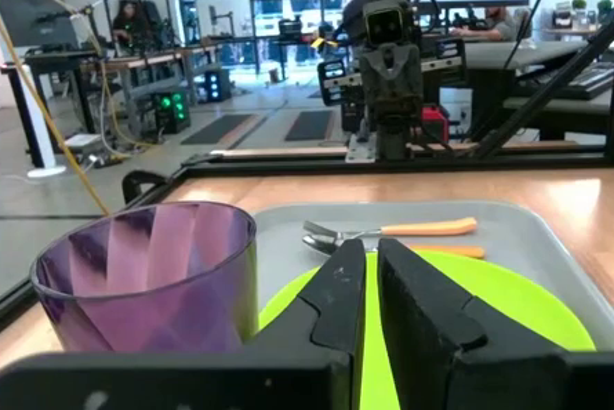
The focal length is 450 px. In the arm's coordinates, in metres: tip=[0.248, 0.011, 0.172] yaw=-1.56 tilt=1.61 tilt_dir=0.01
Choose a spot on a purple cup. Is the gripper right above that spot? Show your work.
Purple cup: pixel (113, 261)
Going straight down, the gripper lands: below the picture
Gap right in the picture ~ -0.125 m
Gap up in the picture ~ 0.101 m
Picture right, in the arm's axes = (cos(yaw), sin(yaw)) = (cos(-1.56), sin(-1.56)) = (0.011, -1.000)
Picture up, in the arm's axes = (-sin(yaw), cos(yaw)) = (1.000, 0.011)
Move = gap right * picture right + gap up * picture up = -0.125 * (0.011, -1.000) + 0.101 * (1.000, 0.011) = (0.100, 0.126) m
Goal = tip + move = (0.248, 0.011) + (0.100, 0.126) = (0.348, 0.137) m
Distance to move = sqrt(0.100**2 + 0.126**2) = 0.161 m
Lined up (within 0.02 m)? 0.161 >= 0.02, so no
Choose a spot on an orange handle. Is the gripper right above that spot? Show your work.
Orange handle: pixel (460, 227)
Going straight down, the gripper lands: below the picture
Gap right in the picture ~ 0.121 m
Gap up in the picture ~ 0.382 m
Picture right, in the arm's axes = (cos(yaw), sin(yaw)) = (cos(-1.56), sin(-1.56)) = (0.011, -1.000)
Picture up, in the arm's axes = (-sin(yaw), cos(yaw)) = (1.000, 0.011)
Move = gap right * picture right + gap up * picture up = 0.121 * (0.011, -1.000) + 0.382 * (1.000, 0.011) = (0.383, -0.117) m
Goal = tip + move = (0.248, 0.011) + (0.383, -0.117) = (0.631, -0.106) m
Distance to move = sqrt(0.383**2 + (-0.117)**2) = 0.400 m
Lined up (within 0.02 m)? 0.400 >= 0.02, so no
